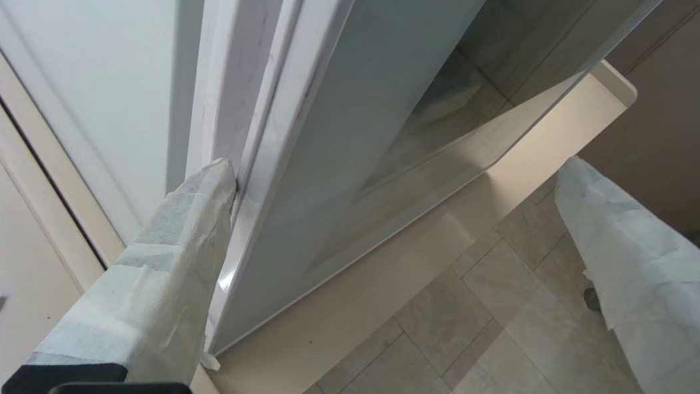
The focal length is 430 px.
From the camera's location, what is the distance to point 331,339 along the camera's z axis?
13.27 inches

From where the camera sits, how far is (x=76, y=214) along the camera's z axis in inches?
11.77

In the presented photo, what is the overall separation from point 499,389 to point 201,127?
1478mm

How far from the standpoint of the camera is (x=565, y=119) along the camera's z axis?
2.178ft

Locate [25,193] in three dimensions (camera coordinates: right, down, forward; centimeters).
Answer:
(-21.9, -0.2, 29.6)

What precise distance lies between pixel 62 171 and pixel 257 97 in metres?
0.261

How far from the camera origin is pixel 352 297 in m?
0.364

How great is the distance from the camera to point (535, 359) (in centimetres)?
147.1

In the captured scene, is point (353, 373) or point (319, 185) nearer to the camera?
point (319, 185)

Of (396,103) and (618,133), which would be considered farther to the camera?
(618,133)

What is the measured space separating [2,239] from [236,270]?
8.52 inches

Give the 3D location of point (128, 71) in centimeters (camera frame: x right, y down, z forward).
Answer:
(-8.2, -4.7, 16.2)

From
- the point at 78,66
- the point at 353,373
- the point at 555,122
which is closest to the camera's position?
the point at 78,66

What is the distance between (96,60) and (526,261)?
66.71 inches

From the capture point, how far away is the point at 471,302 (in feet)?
4.824

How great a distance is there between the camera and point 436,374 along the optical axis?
1.309 meters

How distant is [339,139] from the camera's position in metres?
0.146

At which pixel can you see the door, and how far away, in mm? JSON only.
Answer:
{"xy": [362, 85], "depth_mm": 128}
